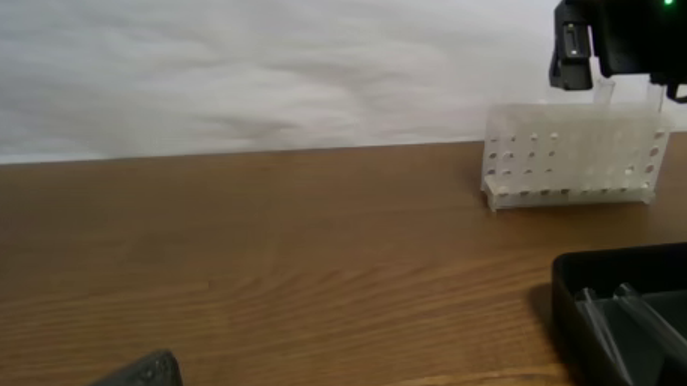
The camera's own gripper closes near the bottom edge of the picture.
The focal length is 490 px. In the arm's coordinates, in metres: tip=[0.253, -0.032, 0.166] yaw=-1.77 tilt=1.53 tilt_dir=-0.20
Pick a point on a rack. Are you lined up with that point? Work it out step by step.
Rack: pixel (575, 156)
Spot straight below the gripper: below the image
Gap right in the image ~ 0.147 m
Gap up in the image ~ 0.378 m
Image right, in the arm's axes = (cos(yaw), sin(yaw)) = (cos(-1.77), sin(-1.77)) = (-0.198, -0.980)
Image up, in the arm's axes = (-sin(yaw), cos(yaw)) = (0.980, -0.198)
Move = gap right * image right + gap up * image up = 0.147 * (-0.198, -0.980) + 0.378 * (0.980, -0.198) = (0.341, -0.219) m
Target = tip + move = (0.253, -0.032) + (0.341, -0.219) = (0.594, -0.251) m
Length of the move = sqrt(0.341**2 + (-0.219)**2) = 0.405 m
Lined up (within 0.02 m)? 0.405 >= 0.02, so no
